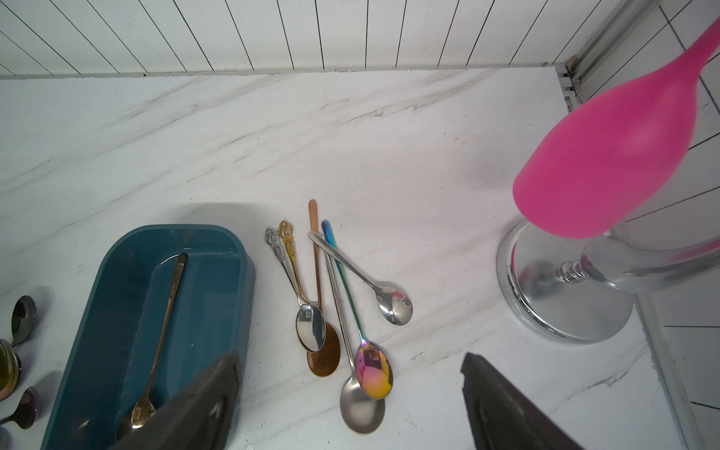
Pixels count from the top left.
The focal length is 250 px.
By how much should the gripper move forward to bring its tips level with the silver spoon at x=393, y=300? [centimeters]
18.3

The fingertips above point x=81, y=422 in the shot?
yes

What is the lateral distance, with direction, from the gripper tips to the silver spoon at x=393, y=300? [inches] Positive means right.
+2.1

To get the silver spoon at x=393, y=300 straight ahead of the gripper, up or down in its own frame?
down

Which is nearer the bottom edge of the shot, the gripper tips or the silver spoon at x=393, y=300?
the gripper tips

